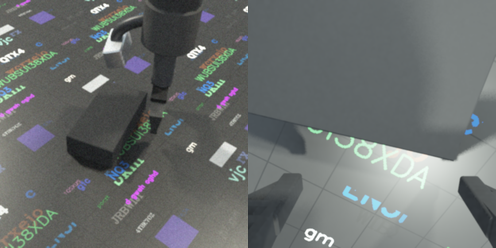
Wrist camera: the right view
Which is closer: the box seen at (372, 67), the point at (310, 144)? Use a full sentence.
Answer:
Between the box seen at (372, 67) and the point at (310, 144), the one more in the foreground is the box seen at (372, 67).
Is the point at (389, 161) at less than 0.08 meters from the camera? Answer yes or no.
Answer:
no
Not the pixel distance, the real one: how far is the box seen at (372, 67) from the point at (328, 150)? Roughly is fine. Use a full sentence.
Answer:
The 3D distance between the box seen at (372, 67) and the point at (328, 150) comes to 0.06 meters.
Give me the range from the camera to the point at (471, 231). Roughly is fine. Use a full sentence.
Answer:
The point at (471, 231) appears at a camera distance of 0.12 meters.
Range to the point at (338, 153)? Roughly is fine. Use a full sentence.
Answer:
Seen from the camera, the point at (338, 153) lies at a depth of 0.11 meters.
